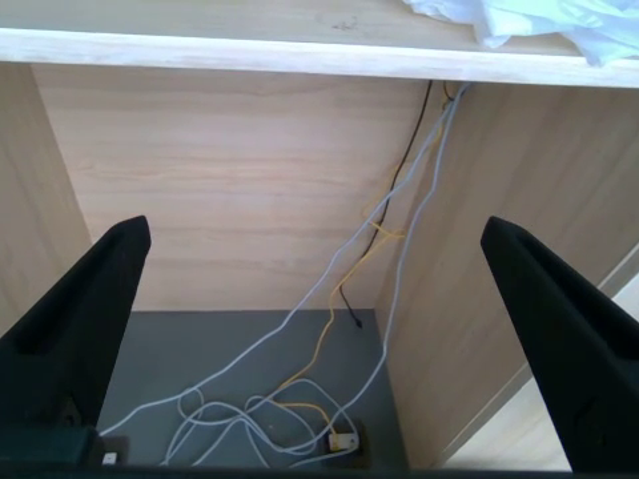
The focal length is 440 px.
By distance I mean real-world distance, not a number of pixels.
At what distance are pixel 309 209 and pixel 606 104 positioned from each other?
0.598 m

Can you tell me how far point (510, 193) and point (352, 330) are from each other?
0.675 meters

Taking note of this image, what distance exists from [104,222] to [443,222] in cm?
72.7

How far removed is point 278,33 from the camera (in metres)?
0.249

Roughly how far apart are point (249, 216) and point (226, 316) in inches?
14.29

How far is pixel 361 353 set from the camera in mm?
1201

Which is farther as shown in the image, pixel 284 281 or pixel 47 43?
pixel 284 281

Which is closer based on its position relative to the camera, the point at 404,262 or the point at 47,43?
the point at 47,43

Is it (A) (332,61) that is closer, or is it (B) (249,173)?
(A) (332,61)

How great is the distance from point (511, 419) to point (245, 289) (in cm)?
69.4

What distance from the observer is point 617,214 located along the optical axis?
49.6 cm

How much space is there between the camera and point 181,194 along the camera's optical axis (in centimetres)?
93.7

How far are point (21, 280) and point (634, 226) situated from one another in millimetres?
828

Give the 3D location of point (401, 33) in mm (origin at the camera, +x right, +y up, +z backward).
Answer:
(47, 118, -262)

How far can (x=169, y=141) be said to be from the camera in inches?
33.23

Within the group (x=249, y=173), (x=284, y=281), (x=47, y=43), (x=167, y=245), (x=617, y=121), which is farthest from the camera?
(x=284, y=281)

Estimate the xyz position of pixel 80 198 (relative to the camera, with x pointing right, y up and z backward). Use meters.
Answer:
(-0.503, 0.085, -0.911)

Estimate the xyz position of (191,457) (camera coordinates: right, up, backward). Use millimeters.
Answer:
(-295, -505, -1002)

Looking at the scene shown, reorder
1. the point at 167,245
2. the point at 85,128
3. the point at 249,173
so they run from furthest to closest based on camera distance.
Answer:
the point at 167,245
the point at 249,173
the point at 85,128

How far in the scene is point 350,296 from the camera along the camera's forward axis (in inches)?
48.85

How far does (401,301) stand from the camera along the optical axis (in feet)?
3.571

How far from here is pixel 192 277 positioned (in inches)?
44.28

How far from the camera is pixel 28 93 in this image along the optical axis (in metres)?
0.711
